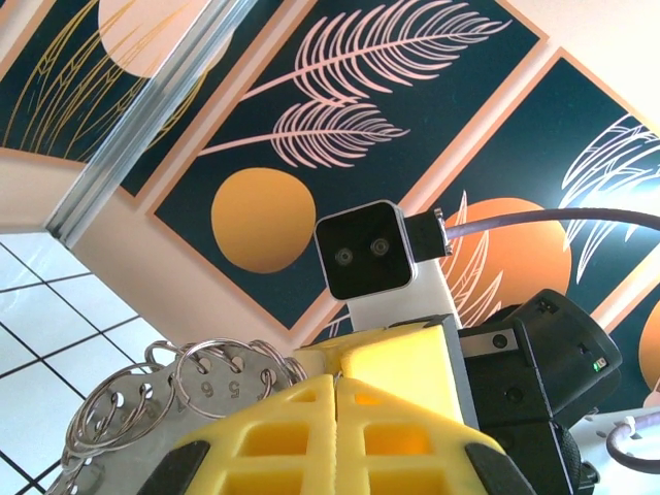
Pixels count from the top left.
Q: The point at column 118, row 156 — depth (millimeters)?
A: 673 mm
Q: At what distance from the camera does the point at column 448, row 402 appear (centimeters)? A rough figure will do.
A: 11 cm
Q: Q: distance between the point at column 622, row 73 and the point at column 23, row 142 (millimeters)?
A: 859 mm
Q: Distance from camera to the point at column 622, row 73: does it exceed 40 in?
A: no
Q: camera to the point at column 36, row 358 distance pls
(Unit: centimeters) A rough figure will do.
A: 43 cm
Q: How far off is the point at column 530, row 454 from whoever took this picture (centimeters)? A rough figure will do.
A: 14 cm
